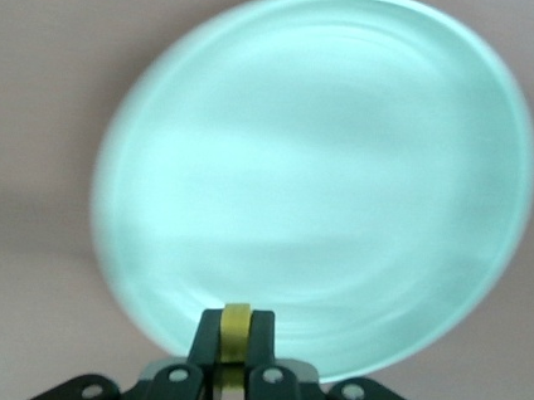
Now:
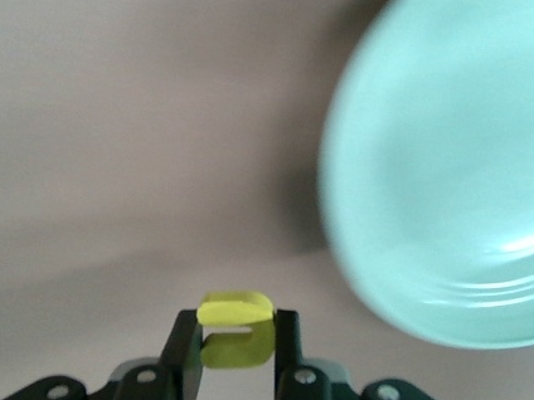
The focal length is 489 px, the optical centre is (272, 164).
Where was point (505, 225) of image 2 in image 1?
[287, 268]
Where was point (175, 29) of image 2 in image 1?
out of view
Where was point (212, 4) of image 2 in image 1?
out of view
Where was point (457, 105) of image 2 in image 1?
[278, 141]
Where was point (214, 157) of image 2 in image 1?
[37, 96]
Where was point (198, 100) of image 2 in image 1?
[40, 35]
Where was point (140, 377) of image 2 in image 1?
on the gripper
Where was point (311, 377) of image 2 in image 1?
on the gripper
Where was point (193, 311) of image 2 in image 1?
on the gripper
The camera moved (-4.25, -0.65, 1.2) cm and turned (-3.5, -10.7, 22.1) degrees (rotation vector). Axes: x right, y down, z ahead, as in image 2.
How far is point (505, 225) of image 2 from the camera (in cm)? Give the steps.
Same point in image 1: (287, 268)
Lens distortion: small
Corrected for the turn = (287, 268) rotated by (3.5, 10.7, -22.1) degrees = (411, 209)
Disparity in x = 411 − 505 = -94 px
Pixels from centre = 411 − 272 = 139 px
Depth = (focal length × move right − pixels from centre × move ahead) ÷ disparity = (489 × (-4.25) − 139 × 1.2) ÷ (-94) = (-2078.25 − 166.8) ÷ (-94) = -2245.05 ÷ (-94) = 23.9 cm
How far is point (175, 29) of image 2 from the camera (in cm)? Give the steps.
Same point in image 1: out of view, so can't triangulate
Estimated depth ≈ 18.9 cm
